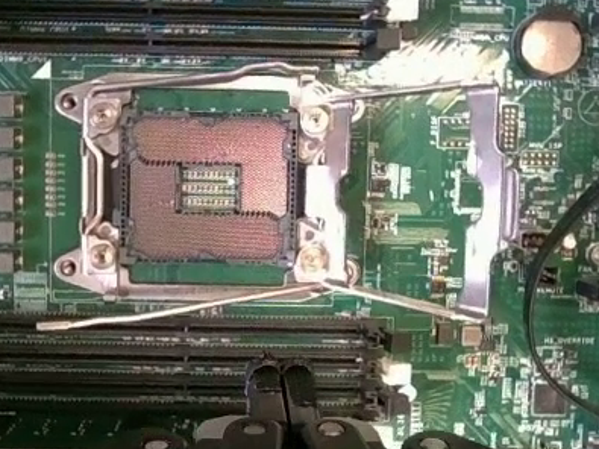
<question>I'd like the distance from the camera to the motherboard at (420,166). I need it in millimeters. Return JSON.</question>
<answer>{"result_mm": 207}</answer>
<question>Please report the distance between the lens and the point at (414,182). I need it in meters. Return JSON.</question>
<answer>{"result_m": 0.207}</answer>
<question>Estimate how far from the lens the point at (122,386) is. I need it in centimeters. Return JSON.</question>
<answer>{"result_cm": 19.8}</answer>
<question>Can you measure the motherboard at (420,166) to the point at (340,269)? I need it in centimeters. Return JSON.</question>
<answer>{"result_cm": 4.7}</answer>
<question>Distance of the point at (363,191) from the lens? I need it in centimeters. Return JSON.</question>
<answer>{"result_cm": 20.5}</answer>
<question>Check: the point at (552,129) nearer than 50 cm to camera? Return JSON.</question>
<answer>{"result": true}</answer>
